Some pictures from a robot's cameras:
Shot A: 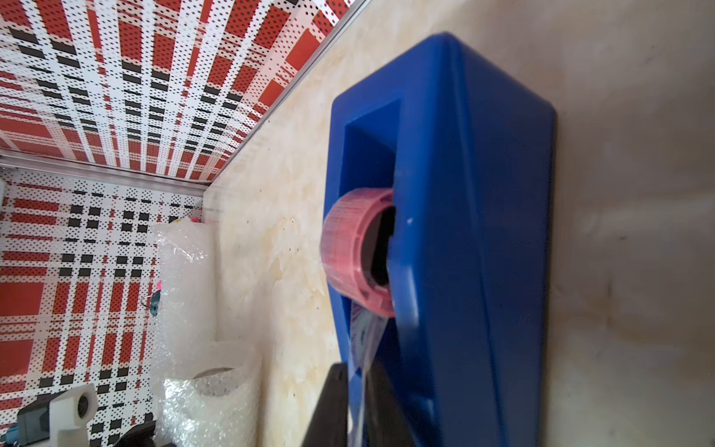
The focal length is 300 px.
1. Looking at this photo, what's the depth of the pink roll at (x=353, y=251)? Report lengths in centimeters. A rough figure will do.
8cm
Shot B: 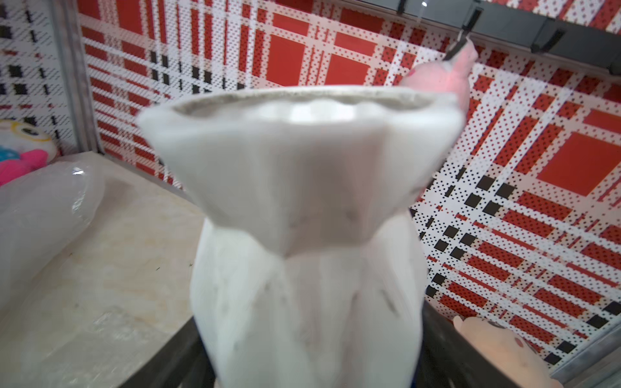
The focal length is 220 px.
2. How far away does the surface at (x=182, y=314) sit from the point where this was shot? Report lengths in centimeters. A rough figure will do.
33cm
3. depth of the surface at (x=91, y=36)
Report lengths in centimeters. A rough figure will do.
51cm
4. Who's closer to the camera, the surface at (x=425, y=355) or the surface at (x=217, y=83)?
The surface at (x=425, y=355)
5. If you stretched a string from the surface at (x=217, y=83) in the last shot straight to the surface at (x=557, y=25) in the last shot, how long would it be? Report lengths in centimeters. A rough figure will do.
52cm
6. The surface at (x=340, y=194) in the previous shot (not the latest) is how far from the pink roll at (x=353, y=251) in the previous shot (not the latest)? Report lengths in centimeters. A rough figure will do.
3cm
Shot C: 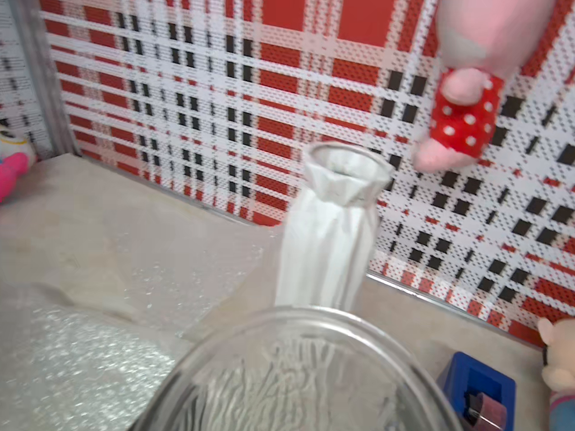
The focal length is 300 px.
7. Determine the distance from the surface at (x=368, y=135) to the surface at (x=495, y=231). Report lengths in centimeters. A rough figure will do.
22cm
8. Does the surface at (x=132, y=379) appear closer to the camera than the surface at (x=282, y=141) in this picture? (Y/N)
Y
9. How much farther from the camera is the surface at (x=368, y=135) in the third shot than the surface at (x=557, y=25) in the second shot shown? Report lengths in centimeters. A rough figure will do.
23cm
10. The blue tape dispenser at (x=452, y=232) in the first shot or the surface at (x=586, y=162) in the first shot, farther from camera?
The surface at (x=586, y=162) in the first shot
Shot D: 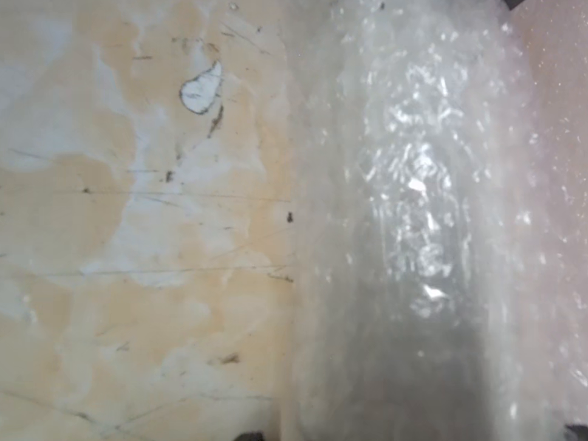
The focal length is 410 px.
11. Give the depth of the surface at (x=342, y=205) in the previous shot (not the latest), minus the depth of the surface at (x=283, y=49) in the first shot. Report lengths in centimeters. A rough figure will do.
-15cm
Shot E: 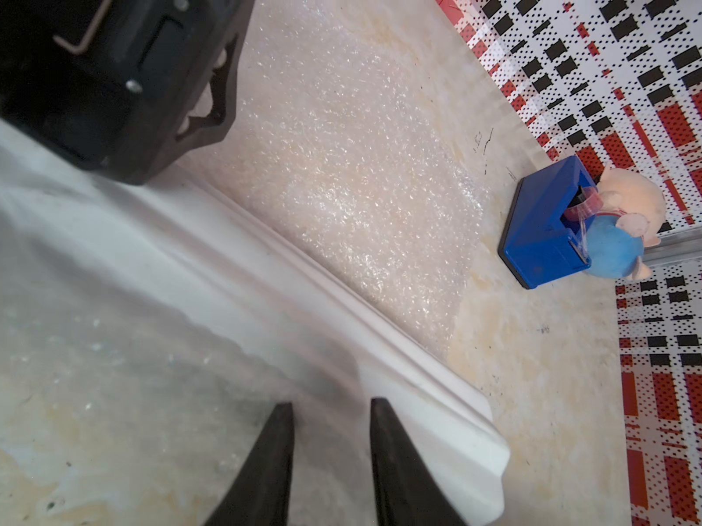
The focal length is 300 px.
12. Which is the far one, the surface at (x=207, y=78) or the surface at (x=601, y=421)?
The surface at (x=601, y=421)
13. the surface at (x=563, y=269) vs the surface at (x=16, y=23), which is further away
The surface at (x=563, y=269)
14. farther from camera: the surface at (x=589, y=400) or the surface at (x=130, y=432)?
The surface at (x=589, y=400)
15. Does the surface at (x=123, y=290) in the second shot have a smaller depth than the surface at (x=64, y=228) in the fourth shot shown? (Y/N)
N
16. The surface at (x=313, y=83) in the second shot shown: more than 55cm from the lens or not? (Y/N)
N
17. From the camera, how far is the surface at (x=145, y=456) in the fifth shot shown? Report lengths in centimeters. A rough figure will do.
13cm
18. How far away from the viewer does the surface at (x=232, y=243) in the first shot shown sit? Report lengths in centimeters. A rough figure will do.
53cm
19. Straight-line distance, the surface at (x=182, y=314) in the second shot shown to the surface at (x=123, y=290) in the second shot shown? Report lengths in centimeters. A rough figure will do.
10cm
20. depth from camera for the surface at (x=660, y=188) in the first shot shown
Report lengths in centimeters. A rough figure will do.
9cm
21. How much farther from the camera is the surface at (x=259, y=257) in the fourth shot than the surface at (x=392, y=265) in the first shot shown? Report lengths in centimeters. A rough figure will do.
4cm
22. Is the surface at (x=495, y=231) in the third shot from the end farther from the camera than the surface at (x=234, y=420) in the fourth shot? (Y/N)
Y
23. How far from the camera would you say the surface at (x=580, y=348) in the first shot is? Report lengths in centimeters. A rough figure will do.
10cm
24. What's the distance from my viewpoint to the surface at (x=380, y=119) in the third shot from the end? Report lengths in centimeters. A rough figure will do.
44cm
